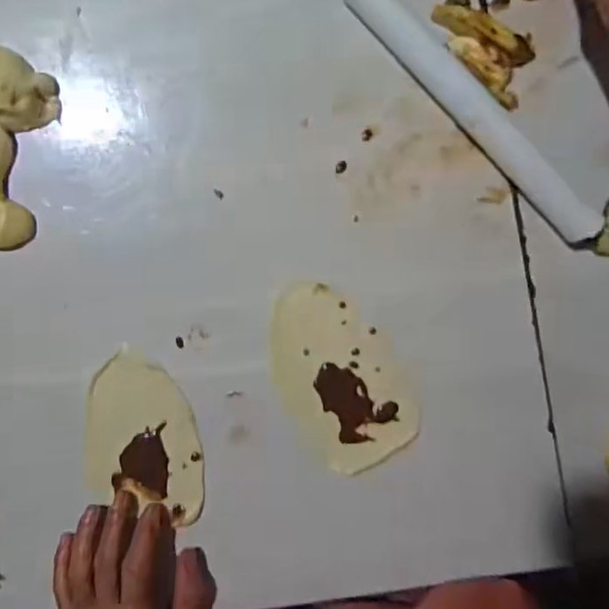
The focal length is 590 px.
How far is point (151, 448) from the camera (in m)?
0.443
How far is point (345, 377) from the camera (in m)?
0.429
